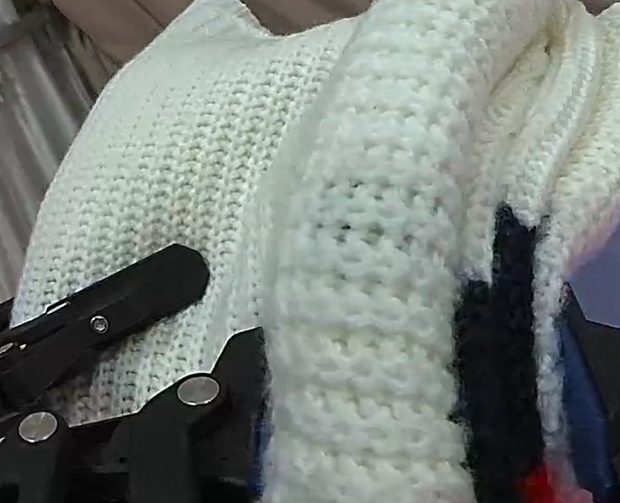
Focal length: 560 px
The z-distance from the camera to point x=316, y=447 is 0.083 m.
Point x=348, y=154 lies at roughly 0.095 m from the camera.
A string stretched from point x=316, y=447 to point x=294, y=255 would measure 0.032 m.
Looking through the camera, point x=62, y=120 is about 0.825 m away.
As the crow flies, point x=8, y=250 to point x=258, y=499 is 0.821 m.
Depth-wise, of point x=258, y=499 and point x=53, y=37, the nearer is point x=258, y=499.
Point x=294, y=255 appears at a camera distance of 0.094 m.
